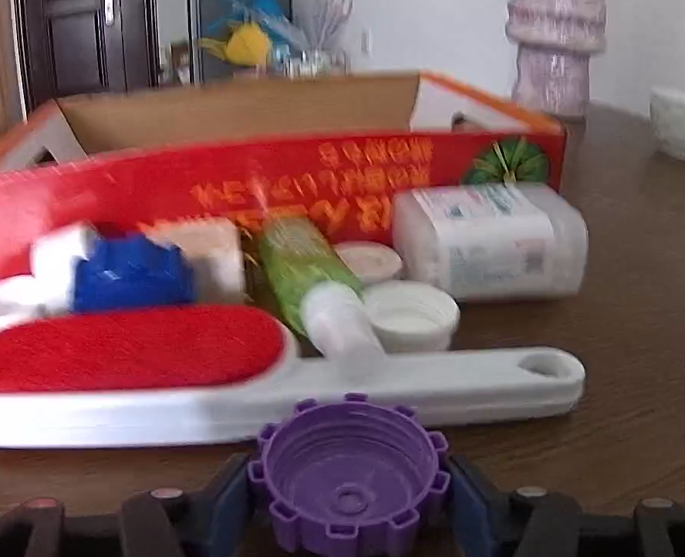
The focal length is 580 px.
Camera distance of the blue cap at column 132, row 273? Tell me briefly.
20.7 cm, roughly.
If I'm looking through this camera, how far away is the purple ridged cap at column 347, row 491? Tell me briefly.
Roughly 14.0 cm from the viewpoint.
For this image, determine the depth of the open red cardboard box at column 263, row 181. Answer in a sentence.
The open red cardboard box at column 263, row 181 sits about 27.6 cm away.
